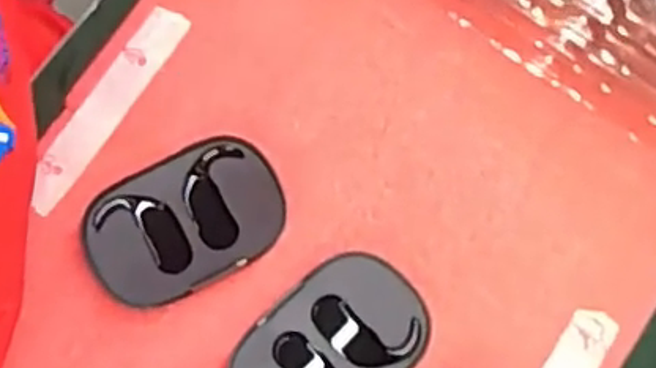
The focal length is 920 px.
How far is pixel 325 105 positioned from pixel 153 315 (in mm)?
126

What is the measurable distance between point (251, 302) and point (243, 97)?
0.097 m

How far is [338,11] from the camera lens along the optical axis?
17.52 inches

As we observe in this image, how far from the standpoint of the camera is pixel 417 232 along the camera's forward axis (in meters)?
0.421

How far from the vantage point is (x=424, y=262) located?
41.6 cm

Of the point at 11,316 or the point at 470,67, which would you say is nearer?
the point at 11,316

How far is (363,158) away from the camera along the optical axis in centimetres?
42.8

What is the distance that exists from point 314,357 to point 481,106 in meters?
0.142

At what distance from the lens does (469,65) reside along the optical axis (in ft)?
1.448

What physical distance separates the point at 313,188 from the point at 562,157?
116 mm

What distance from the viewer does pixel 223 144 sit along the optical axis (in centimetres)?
40.6

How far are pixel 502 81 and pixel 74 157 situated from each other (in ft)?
0.660

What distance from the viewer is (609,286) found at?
1.388 ft

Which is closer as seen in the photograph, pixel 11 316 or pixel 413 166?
pixel 11 316

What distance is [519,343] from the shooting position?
0.406 m

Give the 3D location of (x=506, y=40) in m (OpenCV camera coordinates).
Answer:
(0.083, -0.067, 0.441)

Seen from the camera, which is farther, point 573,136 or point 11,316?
point 573,136

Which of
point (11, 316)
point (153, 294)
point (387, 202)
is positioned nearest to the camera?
point (11, 316)

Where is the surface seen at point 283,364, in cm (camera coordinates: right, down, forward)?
(-1.9, 7.6, 38.8)

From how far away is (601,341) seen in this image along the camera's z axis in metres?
0.415

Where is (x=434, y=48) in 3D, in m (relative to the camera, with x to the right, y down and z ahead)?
(0.050, -0.064, 0.442)

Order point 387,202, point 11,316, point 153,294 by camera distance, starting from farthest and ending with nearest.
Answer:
point 387,202 > point 153,294 > point 11,316

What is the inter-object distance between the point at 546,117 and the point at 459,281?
0.089 metres
